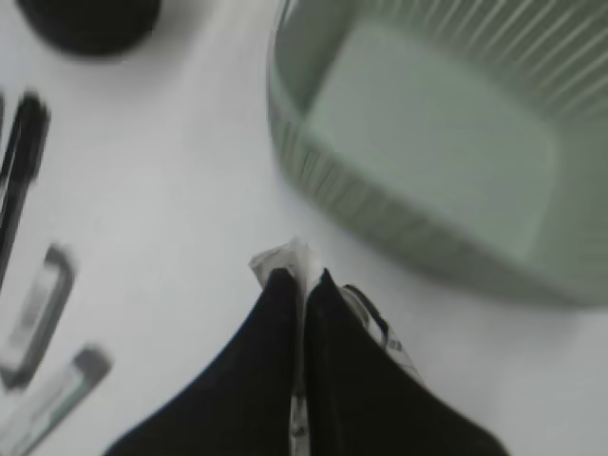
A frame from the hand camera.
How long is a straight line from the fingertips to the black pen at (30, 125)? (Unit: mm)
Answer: 214
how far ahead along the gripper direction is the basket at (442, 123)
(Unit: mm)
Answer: 215
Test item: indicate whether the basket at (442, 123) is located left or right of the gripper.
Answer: right
